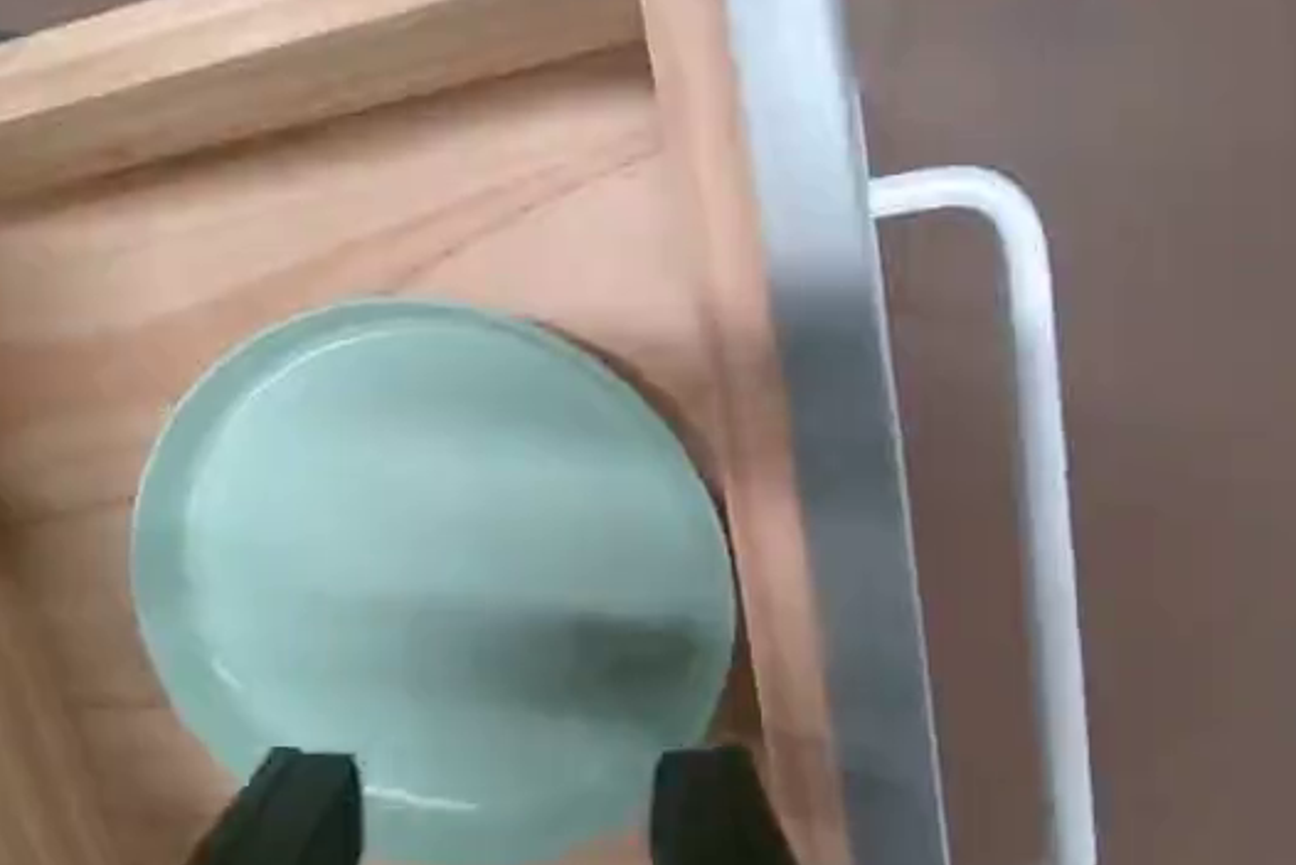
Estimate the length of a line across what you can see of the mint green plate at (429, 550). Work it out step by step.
Actual size ≈ 19.4 cm
Opposite edges: (171, 422), (701, 736)
Size in pixels = √((701 - 171)² + (736 - 422)²) = 616 px
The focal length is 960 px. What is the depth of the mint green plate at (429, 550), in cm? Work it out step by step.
Depth = focal length × actual size / size in pixels = 960 × 19.4 / 616 = 30.2 cm
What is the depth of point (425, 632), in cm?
31.4
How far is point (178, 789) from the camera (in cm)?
36.0
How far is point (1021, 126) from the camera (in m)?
0.394
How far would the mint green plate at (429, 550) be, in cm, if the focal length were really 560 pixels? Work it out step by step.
Depth = focal length × actual size / size in pixels = 560 × 19.4 / 616 = 17.6 cm
